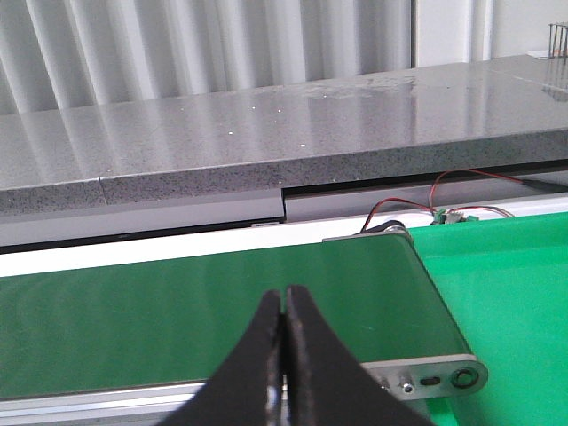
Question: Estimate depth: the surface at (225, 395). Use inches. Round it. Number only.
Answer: 3

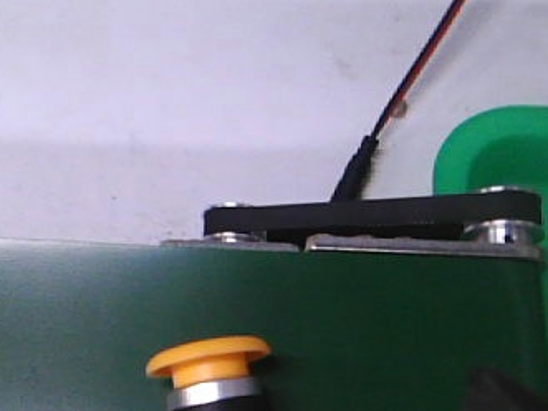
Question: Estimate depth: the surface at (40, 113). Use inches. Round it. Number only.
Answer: 14

